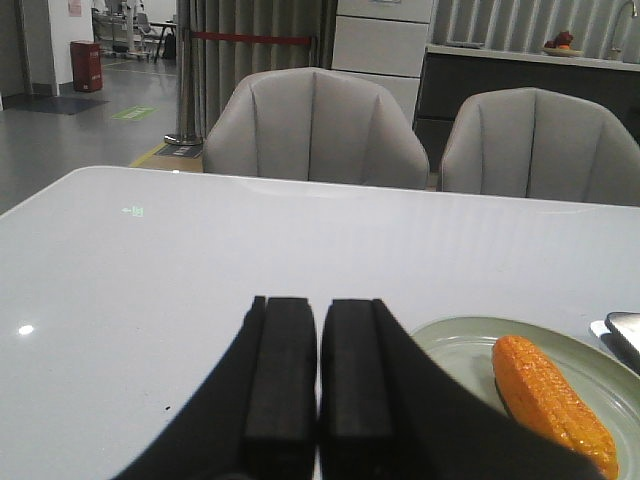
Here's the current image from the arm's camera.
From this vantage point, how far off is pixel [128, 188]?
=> It's about 30.0 inches away.
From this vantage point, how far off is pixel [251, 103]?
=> It's about 42.5 inches away.
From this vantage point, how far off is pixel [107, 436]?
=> It's about 12.7 inches away.
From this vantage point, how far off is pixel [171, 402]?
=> It's about 14.0 inches away.
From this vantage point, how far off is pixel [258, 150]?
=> It's about 43.2 inches away.
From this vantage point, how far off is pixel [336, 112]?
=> It's about 44.5 inches away.
